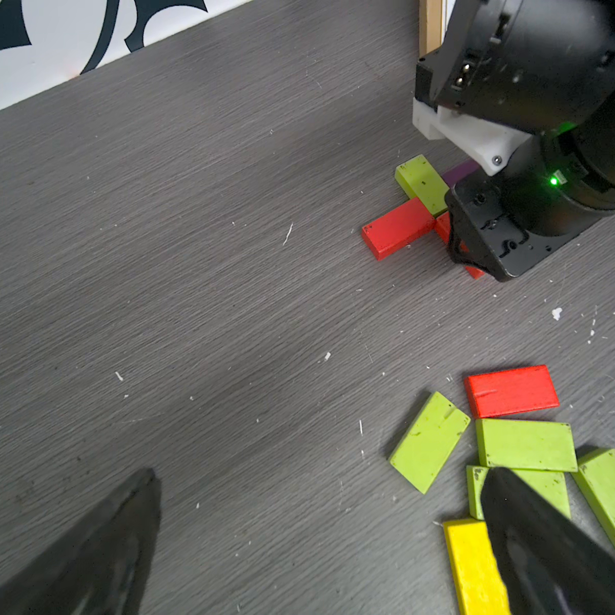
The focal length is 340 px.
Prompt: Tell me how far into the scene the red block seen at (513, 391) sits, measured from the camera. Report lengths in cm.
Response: Roughly 25 cm.

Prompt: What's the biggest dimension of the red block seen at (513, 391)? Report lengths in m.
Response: Estimated 0.06 m.

